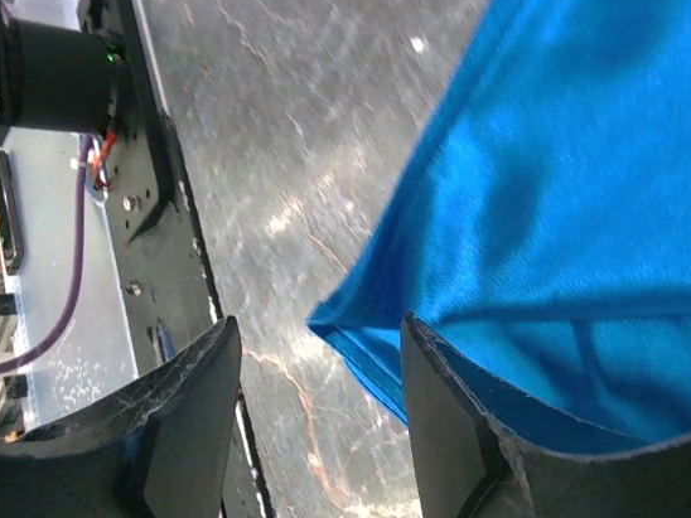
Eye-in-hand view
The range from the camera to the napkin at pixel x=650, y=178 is 4.7 in.
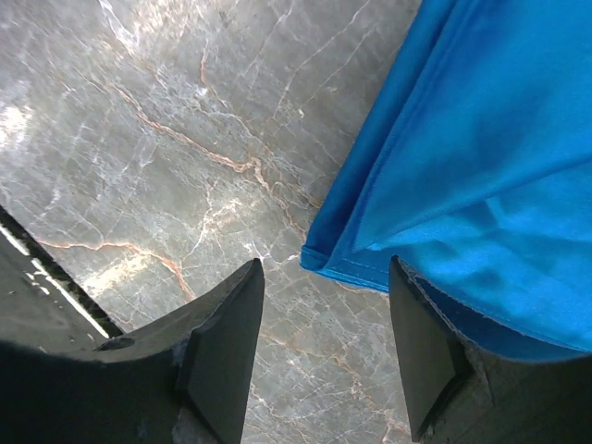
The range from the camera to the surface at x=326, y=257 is 6.4 in.
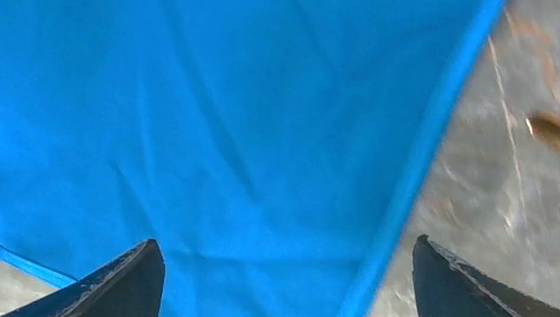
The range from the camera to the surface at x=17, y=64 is 11.3 in.
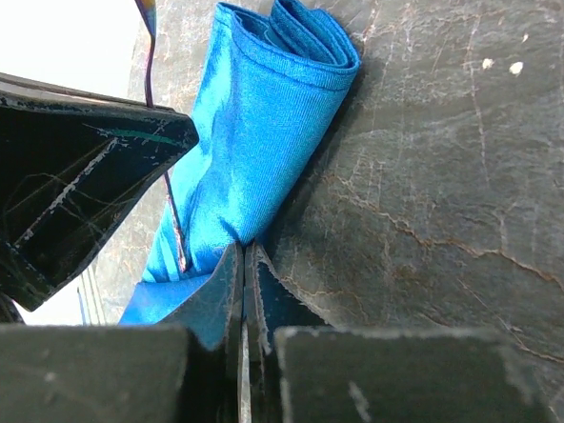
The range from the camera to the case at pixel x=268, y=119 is 4.8 in.
